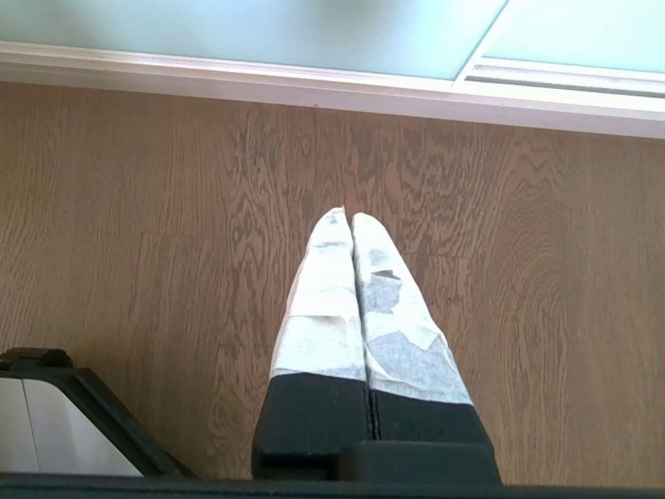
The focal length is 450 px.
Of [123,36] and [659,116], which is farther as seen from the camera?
[659,116]

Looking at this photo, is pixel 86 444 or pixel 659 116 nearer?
pixel 86 444

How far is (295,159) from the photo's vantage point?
69.7cm

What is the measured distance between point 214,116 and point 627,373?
0.757m

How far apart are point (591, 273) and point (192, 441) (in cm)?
65.7

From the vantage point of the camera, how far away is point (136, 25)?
549 millimetres

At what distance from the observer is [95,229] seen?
2.128 ft

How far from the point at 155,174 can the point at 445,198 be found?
0.452m

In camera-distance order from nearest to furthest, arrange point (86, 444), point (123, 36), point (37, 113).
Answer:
point (86, 444), point (123, 36), point (37, 113)

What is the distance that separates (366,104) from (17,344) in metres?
0.630

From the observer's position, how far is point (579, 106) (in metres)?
0.685

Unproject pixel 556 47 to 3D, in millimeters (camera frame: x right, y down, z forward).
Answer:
(276, -249, 563)

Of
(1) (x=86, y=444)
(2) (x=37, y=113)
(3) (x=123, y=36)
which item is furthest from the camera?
(2) (x=37, y=113)

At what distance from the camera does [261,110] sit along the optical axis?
70.3cm

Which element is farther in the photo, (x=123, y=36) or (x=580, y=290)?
(x=580, y=290)

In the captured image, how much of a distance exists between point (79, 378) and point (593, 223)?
74.9cm

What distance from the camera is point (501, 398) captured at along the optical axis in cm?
67.6

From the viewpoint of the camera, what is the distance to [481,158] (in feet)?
2.387

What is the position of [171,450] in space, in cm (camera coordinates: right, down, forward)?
(-22.9, 28.5, 61.4)

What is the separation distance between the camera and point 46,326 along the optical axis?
62.0 centimetres

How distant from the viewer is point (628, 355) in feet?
2.334

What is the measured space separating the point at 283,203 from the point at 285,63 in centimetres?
20.1

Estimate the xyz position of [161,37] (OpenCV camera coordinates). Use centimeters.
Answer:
(-22.6, -27.9, 57.0)
